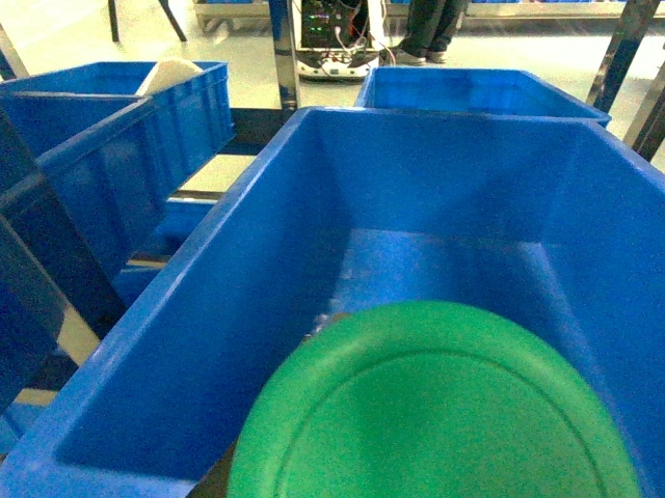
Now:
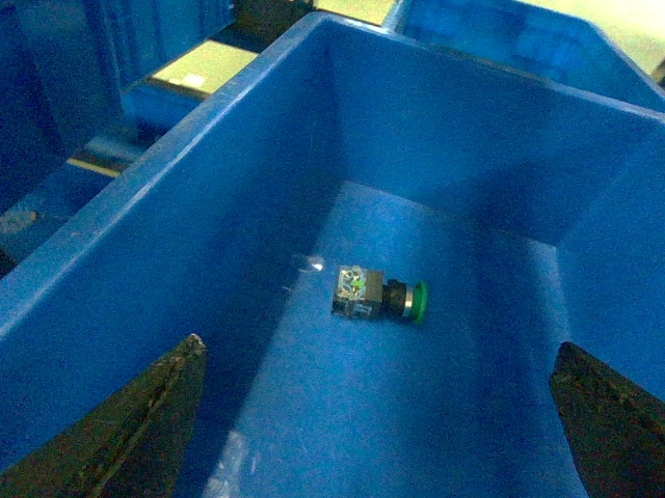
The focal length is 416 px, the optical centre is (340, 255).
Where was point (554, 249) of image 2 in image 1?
[539, 245]
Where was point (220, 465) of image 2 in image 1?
hidden
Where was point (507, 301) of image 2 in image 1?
[508, 290]
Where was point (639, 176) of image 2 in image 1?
[581, 166]
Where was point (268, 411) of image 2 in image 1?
hidden
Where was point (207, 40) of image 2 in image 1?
[217, 154]
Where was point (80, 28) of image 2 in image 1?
[135, 157]
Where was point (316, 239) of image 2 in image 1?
[338, 274]
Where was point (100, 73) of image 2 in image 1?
[149, 187]
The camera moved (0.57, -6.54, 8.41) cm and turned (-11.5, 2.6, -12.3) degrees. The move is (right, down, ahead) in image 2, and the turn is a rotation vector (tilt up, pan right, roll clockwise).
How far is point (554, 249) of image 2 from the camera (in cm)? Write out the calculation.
Same point in image 1: (539, 245)
Lens distortion: small
Corrected for the turn = (539, 245) rotated by (11.5, -2.6, 12.3) degrees = (526, 203)
Disparity in y = 203 - 249 = -46 px
Pixels from centre = 203 - 255 = -52 px
Depth = (focal length · move down - pixels from centre · move ahead) / disparity = (416 · (-6.54) - (-52) · 8.41) / (-46) = (-2720.64 - (-437.32)) / (-46) = -2283.32 / (-46) = 49.6 cm
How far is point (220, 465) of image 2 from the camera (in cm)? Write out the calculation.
Same point in image 1: hidden, so can't triangulate
Depth by eye ≈ 26.5 cm
